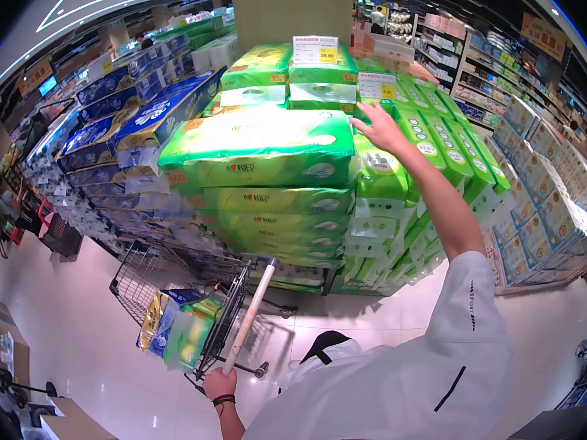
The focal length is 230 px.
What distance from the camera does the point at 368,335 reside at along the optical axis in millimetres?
1392

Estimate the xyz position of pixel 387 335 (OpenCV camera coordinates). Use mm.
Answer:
(673, 819, 1363)

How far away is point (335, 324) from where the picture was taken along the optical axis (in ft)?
4.828

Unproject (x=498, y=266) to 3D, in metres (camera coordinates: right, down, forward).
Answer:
(1.811, 0.380, 1.340)

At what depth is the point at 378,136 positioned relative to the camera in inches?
17.04

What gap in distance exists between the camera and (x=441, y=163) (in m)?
0.504

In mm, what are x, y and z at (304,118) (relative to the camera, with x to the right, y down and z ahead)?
(31, -289, 595)

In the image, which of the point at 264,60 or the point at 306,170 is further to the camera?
the point at 264,60

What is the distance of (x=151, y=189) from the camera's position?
0.678 metres

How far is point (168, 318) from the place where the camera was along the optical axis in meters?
0.571

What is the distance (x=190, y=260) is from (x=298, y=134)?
1312 mm

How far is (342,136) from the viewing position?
0.533 meters

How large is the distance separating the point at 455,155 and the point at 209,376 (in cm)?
94.8

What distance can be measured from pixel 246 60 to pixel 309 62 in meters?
0.259

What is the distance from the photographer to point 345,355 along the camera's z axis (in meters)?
0.544

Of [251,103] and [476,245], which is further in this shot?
[251,103]

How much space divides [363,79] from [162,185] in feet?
2.568

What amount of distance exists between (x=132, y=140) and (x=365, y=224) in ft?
2.631

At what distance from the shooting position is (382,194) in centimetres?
59.9

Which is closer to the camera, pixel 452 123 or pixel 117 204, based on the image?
pixel 452 123

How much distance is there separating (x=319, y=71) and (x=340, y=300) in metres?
1.412

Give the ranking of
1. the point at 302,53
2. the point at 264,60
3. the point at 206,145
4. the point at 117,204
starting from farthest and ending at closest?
1. the point at 117,204
2. the point at 264,60
3. the point at 302,53
4. the point at 206,145

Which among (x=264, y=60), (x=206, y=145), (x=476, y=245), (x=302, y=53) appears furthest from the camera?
(x=264, y=60)
